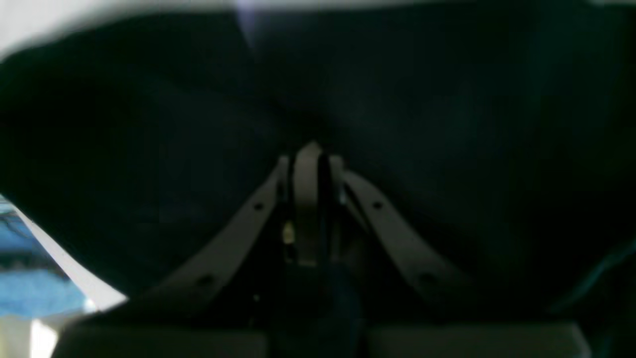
**Question:** For this photo, is point (x=208, y=267) or point (x=306, y=197) closer to the camera? Answer in a sentence.
**Answer:** Comparing point (x=208, y=267) and point (x=306, y=197), the smaller distance from the camera belongs to point (x=208, y=267).

**Question:** Which would the camera see as farther away: point (x=183, y=343) or point (x=214, y=256)? Answer in a sentence.
**Answer:** Between point (x=214, y=256) and point (x=183, y=343), the one that lies farther from the camera is point (x=214, y=256).

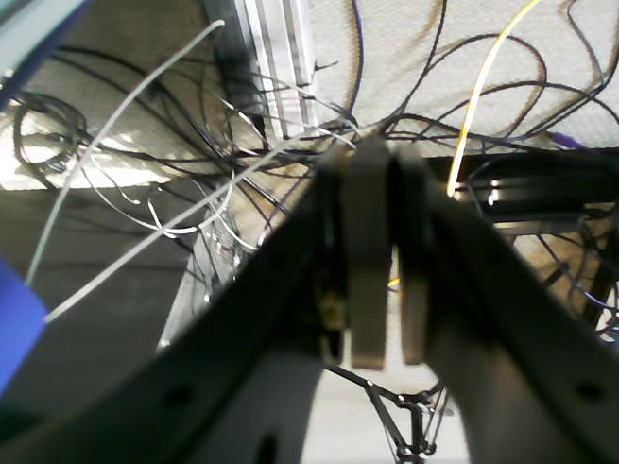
**Question:** For this photo, is point (x=577, y=356) or point (x=332, y=87) closer to the camera? Answer in a sentence.
**Answer:** Comparing point (x=577, y=356) and point (x=332, y=87), the smaller distance from the camera belongs to point (x=577, y=356).

**Question:** Which would the camera see as farther away: point (x=81, y=50) or point (x=101, y=291)? Answer in a sentence.
**Answer:** Between point (x=101, y=291) and point (x=81, y=50), the one that lies farther from the camera is point (x=101, y=291).

